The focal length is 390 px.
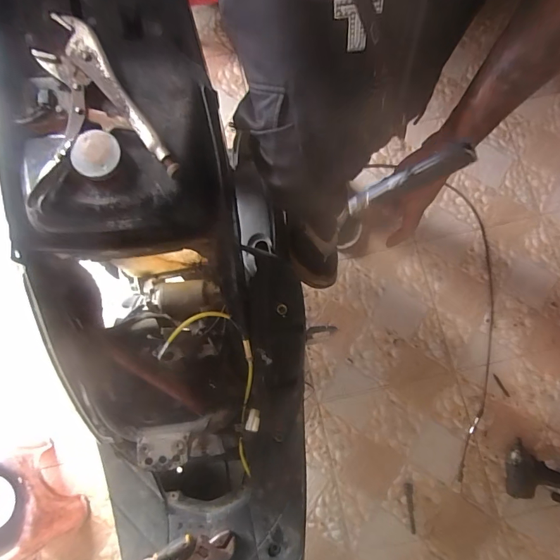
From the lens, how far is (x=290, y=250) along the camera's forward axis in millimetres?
895

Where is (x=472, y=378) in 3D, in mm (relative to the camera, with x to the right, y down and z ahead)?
(555, 286, 1052)

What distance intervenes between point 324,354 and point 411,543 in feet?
1.833

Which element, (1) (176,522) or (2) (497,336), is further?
(2) (497,336)

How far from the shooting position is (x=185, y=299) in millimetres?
756

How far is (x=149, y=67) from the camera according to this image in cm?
51.5

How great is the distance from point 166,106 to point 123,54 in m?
0.076

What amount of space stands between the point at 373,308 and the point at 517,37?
2.661ft

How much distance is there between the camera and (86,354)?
0.590 m

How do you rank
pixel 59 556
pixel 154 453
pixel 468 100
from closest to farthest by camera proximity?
1. pixel 468 100
2. pixel 154 453
3. pixel 59 556

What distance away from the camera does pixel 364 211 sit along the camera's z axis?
1244mm

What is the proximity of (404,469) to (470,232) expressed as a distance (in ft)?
2.429

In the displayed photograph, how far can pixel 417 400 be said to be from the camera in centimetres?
105.1

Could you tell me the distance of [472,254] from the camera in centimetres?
116.5

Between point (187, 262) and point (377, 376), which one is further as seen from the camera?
point (377, 376)

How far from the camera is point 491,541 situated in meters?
0.923

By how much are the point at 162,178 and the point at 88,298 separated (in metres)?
0.256

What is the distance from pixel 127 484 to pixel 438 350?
0.863 metres

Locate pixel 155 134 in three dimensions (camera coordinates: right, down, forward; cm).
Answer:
(-14.0, -16.1, 48.2)

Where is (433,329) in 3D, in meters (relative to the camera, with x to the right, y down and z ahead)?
(0.458, 0.152, 1.109)

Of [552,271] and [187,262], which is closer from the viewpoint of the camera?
[187,262]

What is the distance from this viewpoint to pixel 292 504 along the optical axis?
2.554ft

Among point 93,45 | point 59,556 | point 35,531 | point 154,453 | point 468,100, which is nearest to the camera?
point 468,100
